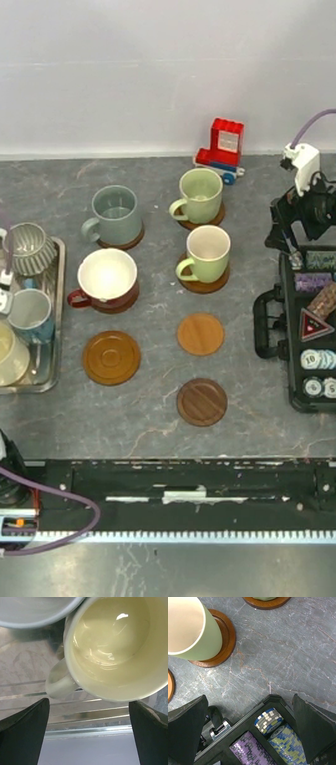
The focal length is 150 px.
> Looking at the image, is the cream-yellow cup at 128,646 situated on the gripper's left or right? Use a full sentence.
From the hand's current position, the cream-yellow cup at 128,646 is to the right.
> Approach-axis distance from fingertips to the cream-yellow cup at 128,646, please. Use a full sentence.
The forward distance from the fingertips along the tool axis to the cream-yellow cup at 128,646 is 7.4cm.
